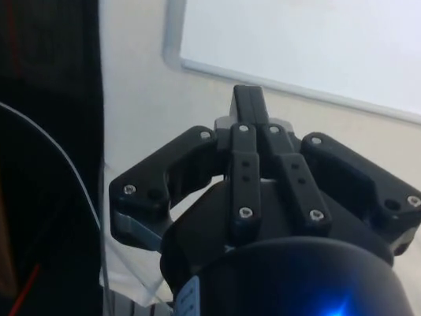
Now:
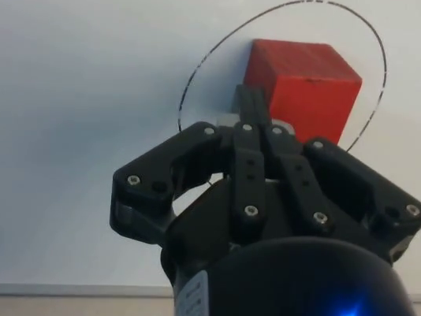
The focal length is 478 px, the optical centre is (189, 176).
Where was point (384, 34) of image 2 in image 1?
out of view
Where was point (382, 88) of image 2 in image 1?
out of view
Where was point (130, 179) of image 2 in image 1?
moved
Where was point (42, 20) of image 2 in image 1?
out of view
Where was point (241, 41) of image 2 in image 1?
out of view
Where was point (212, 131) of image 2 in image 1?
moved
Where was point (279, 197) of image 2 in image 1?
moved
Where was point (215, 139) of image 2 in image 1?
moved
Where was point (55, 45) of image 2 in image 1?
out of view
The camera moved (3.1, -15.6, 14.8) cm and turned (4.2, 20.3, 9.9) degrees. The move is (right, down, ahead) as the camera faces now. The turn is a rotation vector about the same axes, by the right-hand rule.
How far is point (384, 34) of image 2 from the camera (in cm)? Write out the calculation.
Match in image 1: out of view, so can't triangulate
Depth ~ 31.3 cm
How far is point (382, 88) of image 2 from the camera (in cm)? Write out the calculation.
Match in image 1: out of view, so can't triangulate
Depth ~ 33.9 cm
